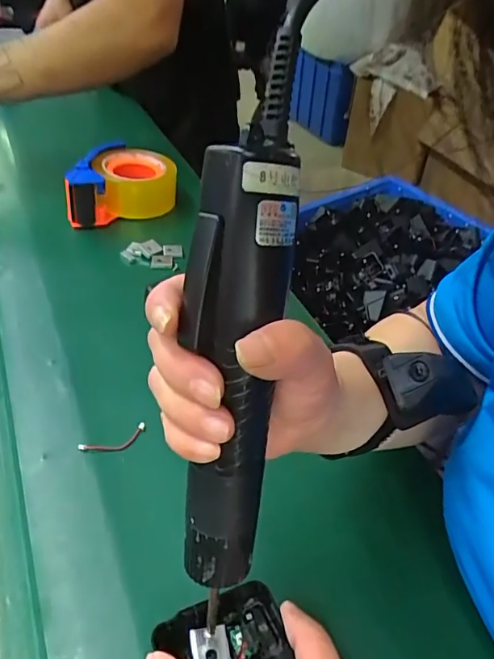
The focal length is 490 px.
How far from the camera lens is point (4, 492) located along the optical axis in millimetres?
353

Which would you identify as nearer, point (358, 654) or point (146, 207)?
point (358, 654)

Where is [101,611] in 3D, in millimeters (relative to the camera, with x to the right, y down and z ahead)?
(-87, 169, 296)

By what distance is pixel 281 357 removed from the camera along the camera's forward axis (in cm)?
18.2

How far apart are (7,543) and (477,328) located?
33.3 centimetres

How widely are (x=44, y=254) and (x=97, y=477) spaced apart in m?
0.301

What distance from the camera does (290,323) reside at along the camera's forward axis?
19.2 cm

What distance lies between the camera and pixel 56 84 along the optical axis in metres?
0.655

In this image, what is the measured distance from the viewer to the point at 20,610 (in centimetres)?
30.0

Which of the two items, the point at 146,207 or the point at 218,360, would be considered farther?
the point at 146,207

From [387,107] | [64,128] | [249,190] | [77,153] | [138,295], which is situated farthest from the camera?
[387,107]

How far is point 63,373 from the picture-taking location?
432mm

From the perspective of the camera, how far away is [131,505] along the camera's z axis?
35.1 cm

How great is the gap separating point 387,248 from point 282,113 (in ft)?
2.796

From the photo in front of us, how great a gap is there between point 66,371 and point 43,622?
0.200 meters

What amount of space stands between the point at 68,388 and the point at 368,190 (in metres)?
0.906

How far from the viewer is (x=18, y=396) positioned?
1.366ft

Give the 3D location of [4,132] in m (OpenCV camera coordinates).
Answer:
(-0.360, -0.293, 0.733)

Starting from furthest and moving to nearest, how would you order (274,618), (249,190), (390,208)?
(390,208), (274,618), (249,190)

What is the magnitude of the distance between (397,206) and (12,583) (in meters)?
1.015

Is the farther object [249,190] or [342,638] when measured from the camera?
[342,638]

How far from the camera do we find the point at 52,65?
1.930 feet

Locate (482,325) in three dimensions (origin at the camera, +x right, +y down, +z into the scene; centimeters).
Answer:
(14.3, -0.3, 30.1)
